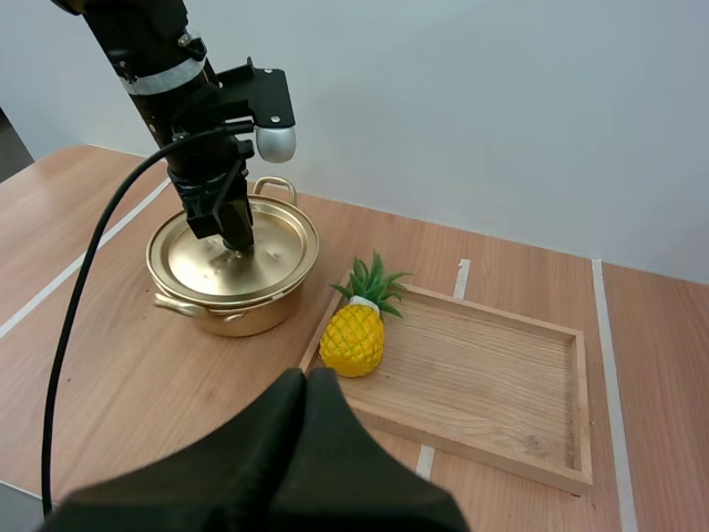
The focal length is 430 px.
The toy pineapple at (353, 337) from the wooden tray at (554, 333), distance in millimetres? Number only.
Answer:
219
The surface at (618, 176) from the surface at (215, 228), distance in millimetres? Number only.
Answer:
431
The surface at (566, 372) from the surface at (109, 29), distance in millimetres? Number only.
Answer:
459
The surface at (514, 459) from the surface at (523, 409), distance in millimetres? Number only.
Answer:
60
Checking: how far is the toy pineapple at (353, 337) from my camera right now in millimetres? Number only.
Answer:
375
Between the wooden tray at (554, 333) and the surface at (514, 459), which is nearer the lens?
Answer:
surface at (514, 459)
